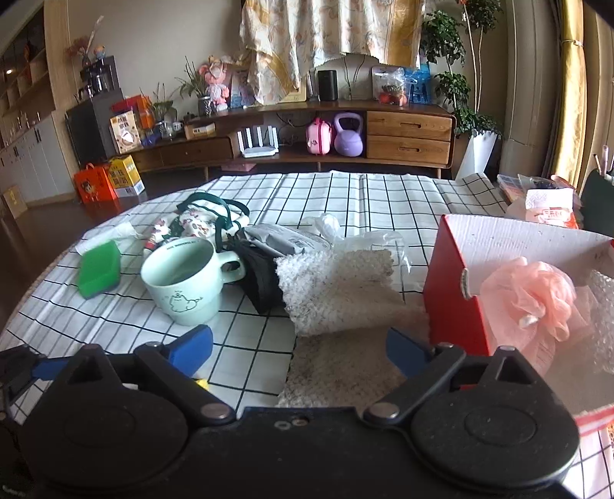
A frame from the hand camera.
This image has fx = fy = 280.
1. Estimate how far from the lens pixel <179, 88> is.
177 centimetres
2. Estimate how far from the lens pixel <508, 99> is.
117 centimetres
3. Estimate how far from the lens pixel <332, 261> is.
30 centimetres
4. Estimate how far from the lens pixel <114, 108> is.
176 centimetres
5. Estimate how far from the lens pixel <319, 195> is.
53 centimetres
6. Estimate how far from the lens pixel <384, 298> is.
30 centimetres
